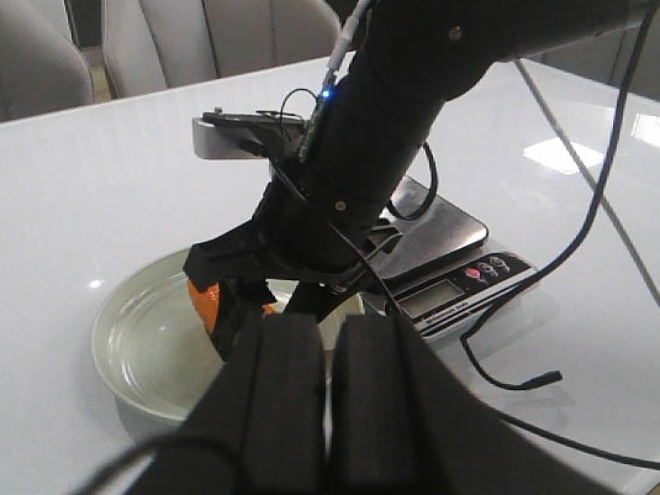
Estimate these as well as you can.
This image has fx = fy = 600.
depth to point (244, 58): 124.9 cm
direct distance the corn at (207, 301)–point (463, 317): 19.0 cm
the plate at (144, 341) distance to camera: 45.3 cm
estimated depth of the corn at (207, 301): 42.0 cm
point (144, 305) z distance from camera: 48.1 cm
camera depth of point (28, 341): 47.0 cm
